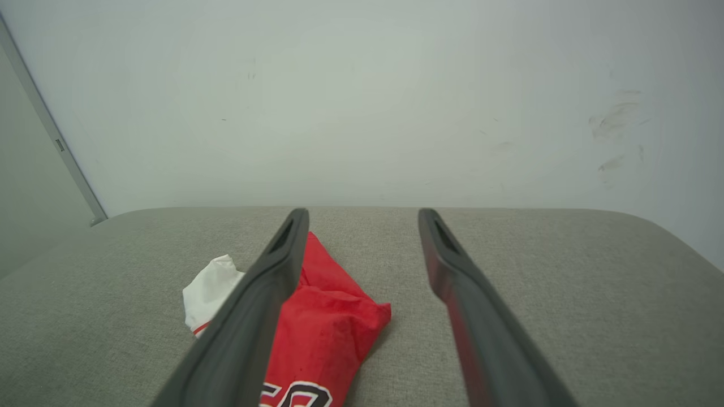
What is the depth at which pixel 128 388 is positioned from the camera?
0.797 ft

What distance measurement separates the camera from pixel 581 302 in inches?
10.97

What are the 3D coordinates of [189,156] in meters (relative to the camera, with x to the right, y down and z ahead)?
(-0.468, -0.120, 0.742)

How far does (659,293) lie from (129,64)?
1066mm

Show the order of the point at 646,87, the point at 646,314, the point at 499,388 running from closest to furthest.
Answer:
1. the point at 499,388
2. the point at 646,314
3. the point at 646,87

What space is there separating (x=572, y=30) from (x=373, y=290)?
1.836ft

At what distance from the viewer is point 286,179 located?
2.342 feet

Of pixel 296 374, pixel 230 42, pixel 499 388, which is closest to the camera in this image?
pixel 499 388

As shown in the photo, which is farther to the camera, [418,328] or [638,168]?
[638,168]

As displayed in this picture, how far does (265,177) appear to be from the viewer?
72.3cm

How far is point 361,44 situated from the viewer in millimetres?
544

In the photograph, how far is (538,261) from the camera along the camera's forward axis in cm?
33.7

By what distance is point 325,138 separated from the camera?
0.644m

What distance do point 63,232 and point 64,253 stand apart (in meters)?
0.508

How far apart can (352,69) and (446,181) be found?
319mm

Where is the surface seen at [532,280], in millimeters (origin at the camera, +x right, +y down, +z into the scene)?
(194, 91, 309)

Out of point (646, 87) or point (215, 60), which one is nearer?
point (646, 87)

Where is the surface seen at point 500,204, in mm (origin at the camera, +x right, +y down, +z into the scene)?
(320, 9, 632)

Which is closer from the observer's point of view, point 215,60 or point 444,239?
point 444,239

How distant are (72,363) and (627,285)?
607 mm

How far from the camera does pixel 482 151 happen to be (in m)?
0.590

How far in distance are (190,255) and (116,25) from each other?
0.629m

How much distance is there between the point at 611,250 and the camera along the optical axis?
0.347 m
